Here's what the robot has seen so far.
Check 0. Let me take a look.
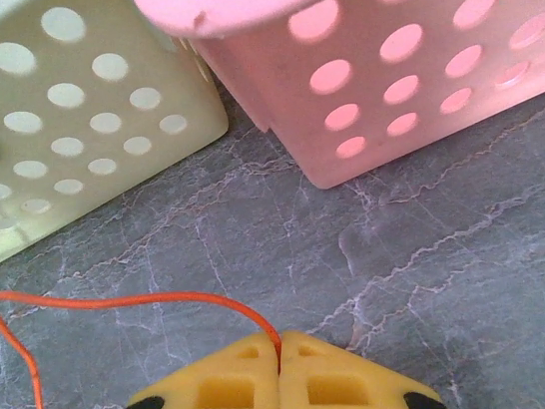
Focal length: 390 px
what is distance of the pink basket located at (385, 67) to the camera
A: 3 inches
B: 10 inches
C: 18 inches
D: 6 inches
A

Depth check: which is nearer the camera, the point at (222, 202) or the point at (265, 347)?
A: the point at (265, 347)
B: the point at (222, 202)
A

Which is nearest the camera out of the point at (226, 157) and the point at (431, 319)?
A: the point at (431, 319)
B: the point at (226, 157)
A

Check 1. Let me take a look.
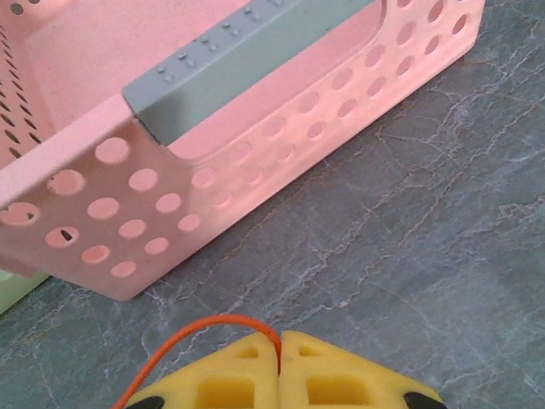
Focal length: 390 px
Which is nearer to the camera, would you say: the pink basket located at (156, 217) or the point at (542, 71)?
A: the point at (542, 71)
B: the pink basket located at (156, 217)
B

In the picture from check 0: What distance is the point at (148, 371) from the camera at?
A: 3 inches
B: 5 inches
B

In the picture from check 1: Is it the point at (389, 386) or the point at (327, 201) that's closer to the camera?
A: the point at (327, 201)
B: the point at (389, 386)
B

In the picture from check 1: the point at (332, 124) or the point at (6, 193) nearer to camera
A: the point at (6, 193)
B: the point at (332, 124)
A

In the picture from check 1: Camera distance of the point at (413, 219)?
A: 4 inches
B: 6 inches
B

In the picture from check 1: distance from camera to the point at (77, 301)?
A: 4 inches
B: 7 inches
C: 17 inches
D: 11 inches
B

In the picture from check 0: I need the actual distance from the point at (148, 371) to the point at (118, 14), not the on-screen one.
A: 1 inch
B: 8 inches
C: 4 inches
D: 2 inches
C

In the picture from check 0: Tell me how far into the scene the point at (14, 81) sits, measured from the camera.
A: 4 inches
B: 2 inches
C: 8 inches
A

